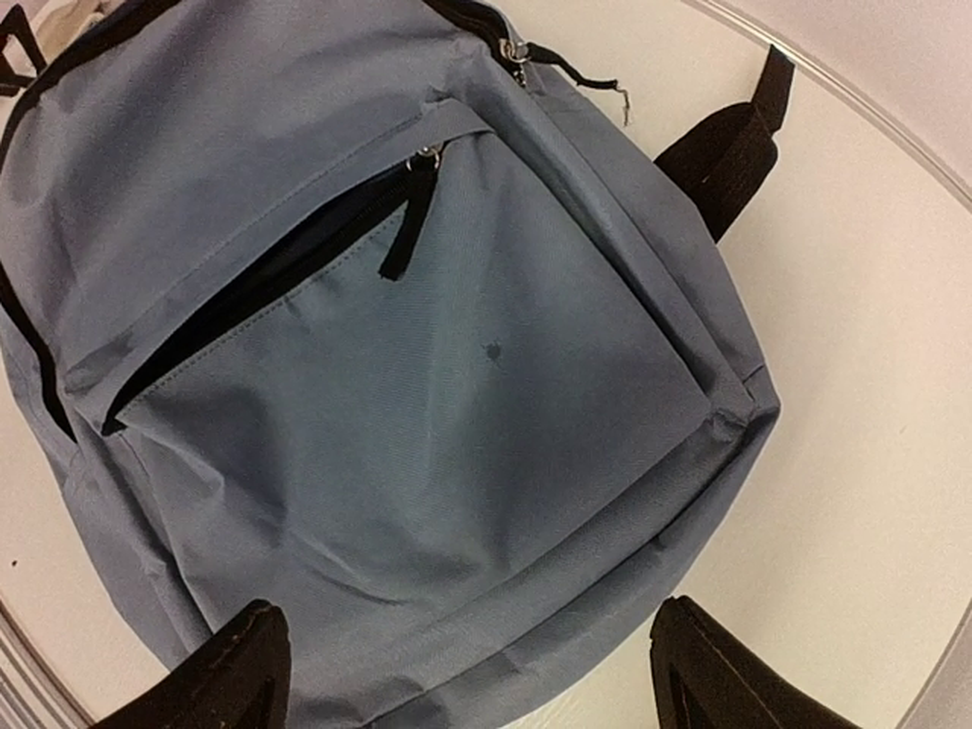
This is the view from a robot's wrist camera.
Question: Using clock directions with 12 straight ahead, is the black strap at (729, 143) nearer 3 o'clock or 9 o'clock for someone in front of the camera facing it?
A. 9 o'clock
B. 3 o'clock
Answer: A

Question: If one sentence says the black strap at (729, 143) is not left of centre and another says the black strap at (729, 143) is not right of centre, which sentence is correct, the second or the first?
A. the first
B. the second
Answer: A

